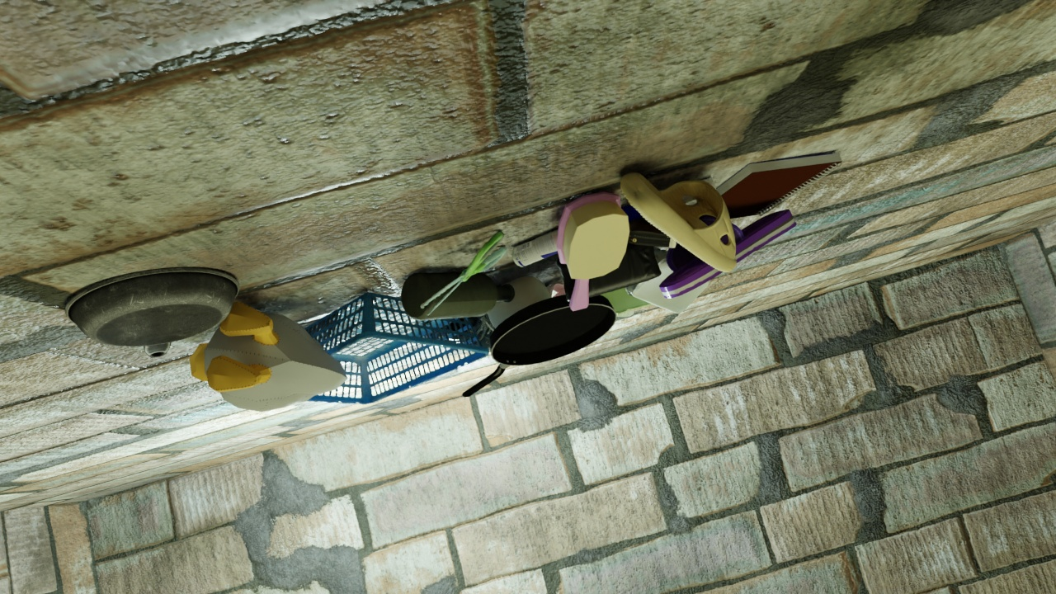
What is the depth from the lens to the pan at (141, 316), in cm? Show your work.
Edge pixels: (65, 310), (237, 288)
Actual size across the line of sight: about 22.4 cm
Size in the image = sqrt((237 - 65)^2 + (310 - 288)^2) = 173 px
Focal length: about 760 px
Depth = focal length * actual size / size in the image = 760 * 22.4 / 173 = 98.4 cm
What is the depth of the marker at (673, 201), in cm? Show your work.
Edge pixels: (622, 196), (726, 208)
Actual size across the line of sight: about 14.9 cm
Size in the image = sqrt((726 - 622)^2 + (208 - 196)^2) = 105 px
Depth = focal length * actual size / size in the image = 760 * 14.9 / 105 = 107.8 cm
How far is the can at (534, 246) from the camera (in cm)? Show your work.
Edge pixels: (511, 258), (556, 240)
Actual size across the line of sight: about 7.1 cm
Size in the image = sqrt((556 - 511)^2 + (258 - 240)^2) = 48 px
Depth = focal length * actual size / size in the image = 760 * 7.1 / 48 = 112.4 cm
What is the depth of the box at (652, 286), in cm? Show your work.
Edge pixels: (655, 250), (704, 290)
Actual size across the line of sight: about 11.1 cm
Size in the image = sqrt((704 - 655)^2 + (290 - 250)^2) = 63 px
Depth = focal length * actual size / size in the image = 760 * 11.1 / 63 = 133.9 cm
